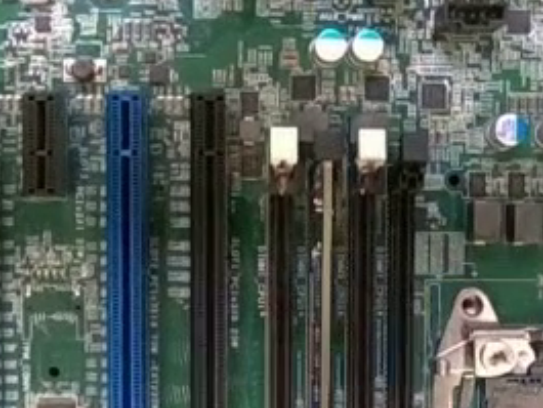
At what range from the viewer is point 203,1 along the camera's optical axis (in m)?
0.209

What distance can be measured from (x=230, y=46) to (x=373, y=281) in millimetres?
70

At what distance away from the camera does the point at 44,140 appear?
0.647 feet

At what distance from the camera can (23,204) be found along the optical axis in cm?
20.5

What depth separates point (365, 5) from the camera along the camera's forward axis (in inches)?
8.30

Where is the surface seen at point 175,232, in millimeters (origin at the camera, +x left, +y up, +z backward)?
(25, -8, -206)

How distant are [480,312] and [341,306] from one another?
3.7cm

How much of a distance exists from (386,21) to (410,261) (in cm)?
6.2

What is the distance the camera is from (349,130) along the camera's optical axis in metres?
0.209

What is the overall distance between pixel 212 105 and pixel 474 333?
0.088 m

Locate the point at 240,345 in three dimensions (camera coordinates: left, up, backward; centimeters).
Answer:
(0.8, -3.7, -20.6)

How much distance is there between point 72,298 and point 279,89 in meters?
0.075

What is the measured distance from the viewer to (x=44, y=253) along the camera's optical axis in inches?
8.05

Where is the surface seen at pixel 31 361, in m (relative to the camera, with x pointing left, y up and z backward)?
(0.062, -0.041, -0.203)

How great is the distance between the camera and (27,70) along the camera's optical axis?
0.675 ft

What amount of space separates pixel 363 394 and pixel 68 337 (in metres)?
0.077

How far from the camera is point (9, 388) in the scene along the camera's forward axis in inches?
7.99

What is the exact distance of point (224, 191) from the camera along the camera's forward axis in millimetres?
203
